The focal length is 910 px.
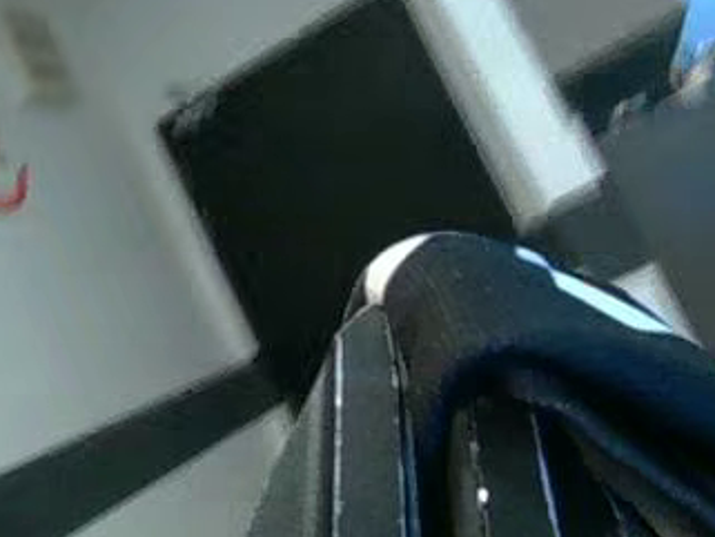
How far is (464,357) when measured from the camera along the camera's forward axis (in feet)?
0.267

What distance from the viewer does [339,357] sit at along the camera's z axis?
95mm

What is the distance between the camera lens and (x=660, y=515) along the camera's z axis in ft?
0.256

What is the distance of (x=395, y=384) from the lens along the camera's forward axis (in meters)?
0.088

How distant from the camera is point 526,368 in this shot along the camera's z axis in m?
0.080

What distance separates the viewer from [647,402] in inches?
3.08
